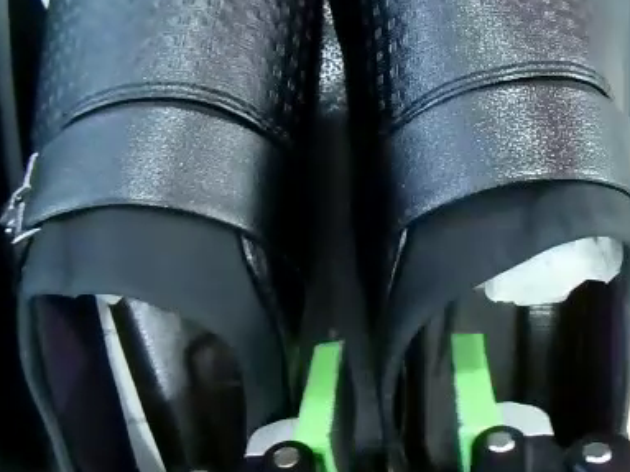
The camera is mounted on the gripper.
Tell me if the surface at (27, 219) is nearer to the camera than 7 centimeters. Write 1 for yes and 0 for no.
0
Tell me how far into the scene the surface at (189, 296) sits, measured from the camera. In cm, please. Answer in a sentence.
I'd say 11.3 centimeters.
The surface at (474, 199) is less than 21 centimeters from camera, true? Write 1 for yes and 0 for no.
1
Identify the one closer to the camera: the surface at (143, 418) or the surface at (234, 219). Tell me briefly.
Looks like the surface at (234, 219).
